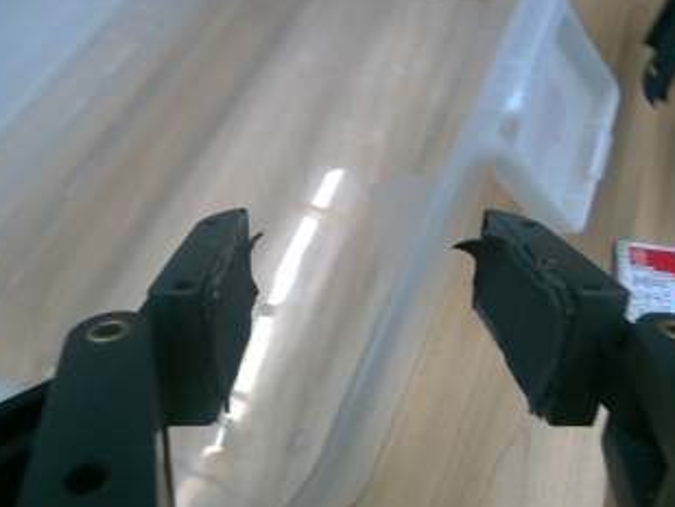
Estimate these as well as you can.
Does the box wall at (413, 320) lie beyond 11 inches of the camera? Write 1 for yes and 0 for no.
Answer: 0
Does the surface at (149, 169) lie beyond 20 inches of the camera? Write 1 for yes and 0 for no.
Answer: 0
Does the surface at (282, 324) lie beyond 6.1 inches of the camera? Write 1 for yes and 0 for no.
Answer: 1
